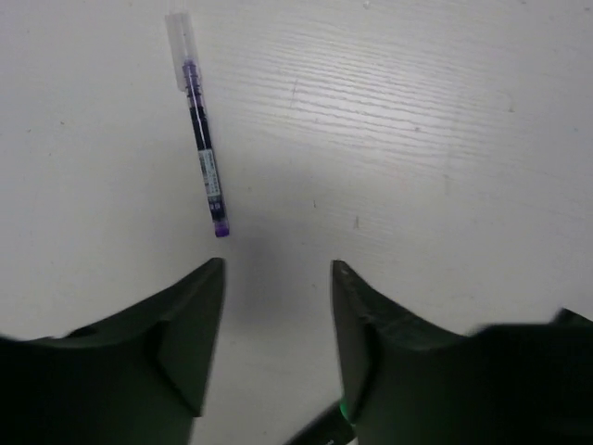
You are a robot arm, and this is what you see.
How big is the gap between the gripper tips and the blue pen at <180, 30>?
171 mm
